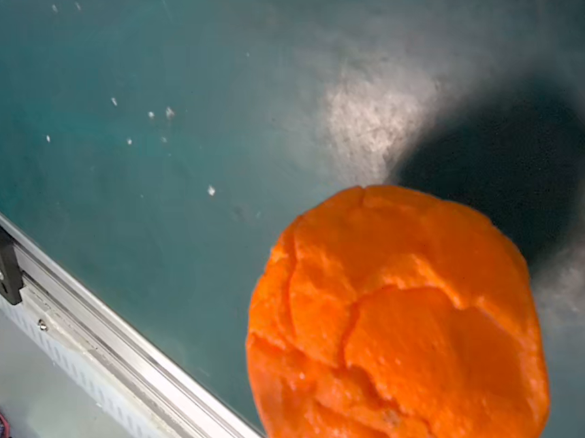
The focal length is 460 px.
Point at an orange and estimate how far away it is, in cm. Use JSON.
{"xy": [394, 336], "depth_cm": 8.2}
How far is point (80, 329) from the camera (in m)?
0.333
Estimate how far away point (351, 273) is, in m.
0.086
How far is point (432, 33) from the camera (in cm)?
11.2
